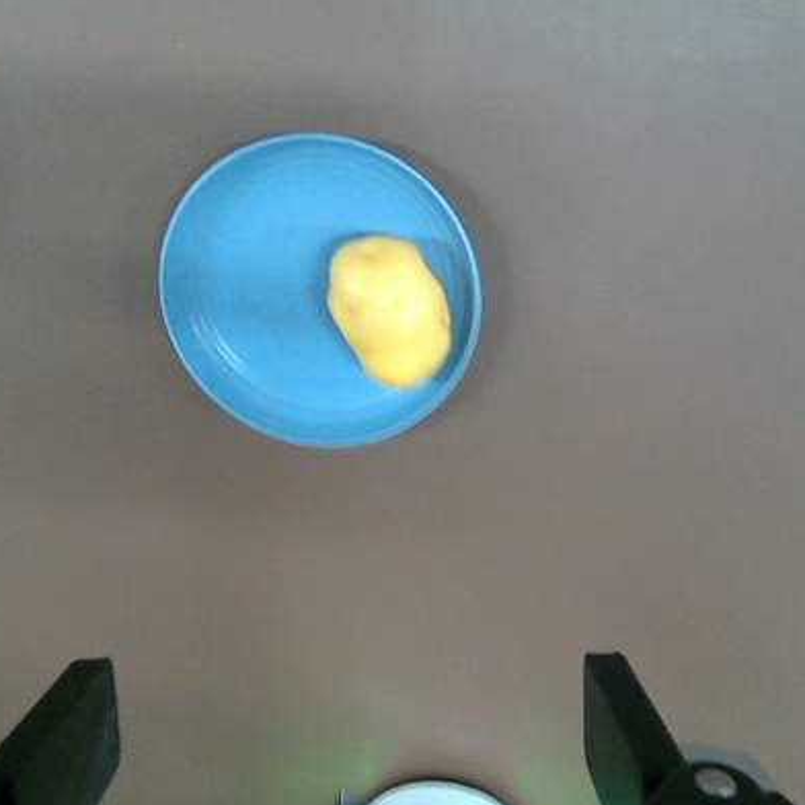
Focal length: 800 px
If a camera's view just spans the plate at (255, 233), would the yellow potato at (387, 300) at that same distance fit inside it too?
yes
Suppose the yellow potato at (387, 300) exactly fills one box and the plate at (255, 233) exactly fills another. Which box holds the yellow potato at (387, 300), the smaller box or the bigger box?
the smaller box
